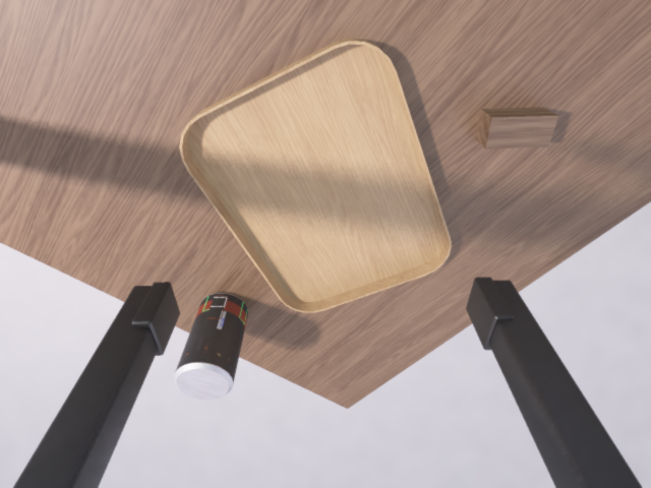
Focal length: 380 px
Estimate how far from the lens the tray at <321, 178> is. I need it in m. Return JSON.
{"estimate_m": 0.413}
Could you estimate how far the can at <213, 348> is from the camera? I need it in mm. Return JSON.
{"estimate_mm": 428}
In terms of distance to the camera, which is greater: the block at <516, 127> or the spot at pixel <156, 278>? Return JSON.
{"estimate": "spot at pixel <156, 278>"}
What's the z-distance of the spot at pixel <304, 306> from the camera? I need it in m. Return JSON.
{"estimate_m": 0.508}
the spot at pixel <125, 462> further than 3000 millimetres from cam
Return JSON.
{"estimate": false}
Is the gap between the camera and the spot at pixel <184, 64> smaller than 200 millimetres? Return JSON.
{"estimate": false}
